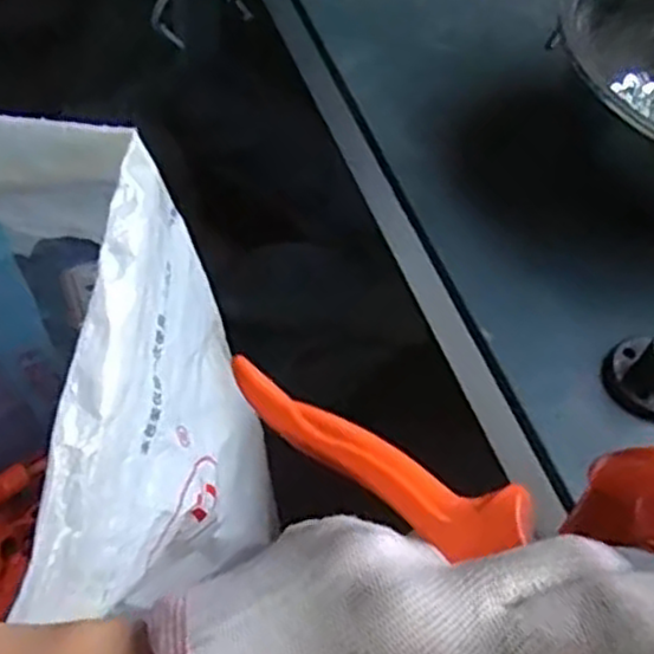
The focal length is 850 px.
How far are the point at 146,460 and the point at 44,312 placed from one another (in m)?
0.203

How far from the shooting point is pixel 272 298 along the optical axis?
95.9cm

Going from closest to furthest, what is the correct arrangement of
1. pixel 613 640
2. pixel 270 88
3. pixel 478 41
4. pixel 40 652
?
pixel 613 640 → pixel 40 652 → pixel 478 41 → pixel 270 88

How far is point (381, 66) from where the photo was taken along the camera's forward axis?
20.57 inches

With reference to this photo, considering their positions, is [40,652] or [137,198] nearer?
[40,652]

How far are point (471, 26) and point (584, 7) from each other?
117 mm

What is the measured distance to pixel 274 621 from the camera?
19.3 cm

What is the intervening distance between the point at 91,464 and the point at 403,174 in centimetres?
21.6

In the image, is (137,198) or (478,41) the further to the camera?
(478,41)

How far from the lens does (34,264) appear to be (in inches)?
19.69

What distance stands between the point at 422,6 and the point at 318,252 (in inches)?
15.94

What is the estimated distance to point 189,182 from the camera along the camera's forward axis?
3.295 feet

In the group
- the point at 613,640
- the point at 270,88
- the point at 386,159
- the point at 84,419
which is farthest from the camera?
the point at 270,88

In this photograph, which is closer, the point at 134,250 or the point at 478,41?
the point at 134,250

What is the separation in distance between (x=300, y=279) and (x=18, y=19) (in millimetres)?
937

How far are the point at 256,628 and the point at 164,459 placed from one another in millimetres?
213

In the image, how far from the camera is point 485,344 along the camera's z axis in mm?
402

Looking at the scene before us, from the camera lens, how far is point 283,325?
3.148 ft

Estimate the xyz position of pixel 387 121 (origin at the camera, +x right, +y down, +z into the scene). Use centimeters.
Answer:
(3.4, -11.6, 48.1)

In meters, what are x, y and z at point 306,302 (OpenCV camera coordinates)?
(-0.022, -0.028, 0.948)

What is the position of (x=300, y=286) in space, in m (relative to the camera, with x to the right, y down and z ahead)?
(-0.029, -0.045, 0.947)

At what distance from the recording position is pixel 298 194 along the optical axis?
3.350 ft

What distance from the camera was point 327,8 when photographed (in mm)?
565
